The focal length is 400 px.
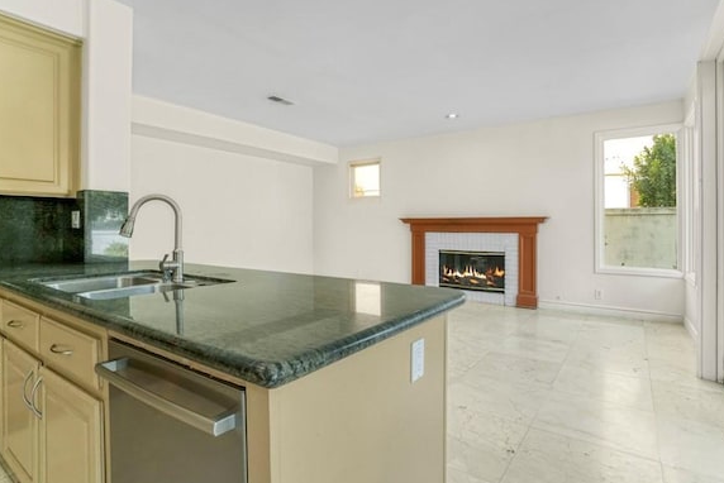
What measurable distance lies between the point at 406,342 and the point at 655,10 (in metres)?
2.96

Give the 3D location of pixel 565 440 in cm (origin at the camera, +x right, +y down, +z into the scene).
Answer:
(107, 105, 206)

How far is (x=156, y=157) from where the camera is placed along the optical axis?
5254 millimetres

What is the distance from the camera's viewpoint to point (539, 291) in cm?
521

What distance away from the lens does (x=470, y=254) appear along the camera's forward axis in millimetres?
5804

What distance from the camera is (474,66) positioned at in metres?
3.51

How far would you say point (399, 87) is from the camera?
4.11 meters

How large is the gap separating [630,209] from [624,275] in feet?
2.61

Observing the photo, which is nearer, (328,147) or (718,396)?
(718,396)

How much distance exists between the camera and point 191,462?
877 millimetres

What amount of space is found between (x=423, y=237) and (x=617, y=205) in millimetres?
2620

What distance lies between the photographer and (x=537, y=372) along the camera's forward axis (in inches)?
118

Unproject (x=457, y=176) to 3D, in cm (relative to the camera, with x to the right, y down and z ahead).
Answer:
(144, -98, 589)

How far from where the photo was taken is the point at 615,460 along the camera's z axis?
6.16 ft

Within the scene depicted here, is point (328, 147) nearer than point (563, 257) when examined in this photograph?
No

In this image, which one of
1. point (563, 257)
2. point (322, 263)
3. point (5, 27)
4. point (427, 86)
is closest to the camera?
point (5, 27)

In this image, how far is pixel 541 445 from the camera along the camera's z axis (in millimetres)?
2020

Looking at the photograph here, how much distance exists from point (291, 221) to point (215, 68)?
3.73 metres

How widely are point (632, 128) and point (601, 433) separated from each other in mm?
3884

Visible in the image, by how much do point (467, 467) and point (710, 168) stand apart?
8.62 ft

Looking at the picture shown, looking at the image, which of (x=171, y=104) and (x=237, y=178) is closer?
(x=171, y=104)

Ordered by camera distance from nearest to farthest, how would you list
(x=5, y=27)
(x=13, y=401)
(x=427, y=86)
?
(x=13, y=401) < (x=5, y=27) < (x=427, y=86)

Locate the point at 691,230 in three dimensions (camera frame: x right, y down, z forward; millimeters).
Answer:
(3432, -114, 3987)
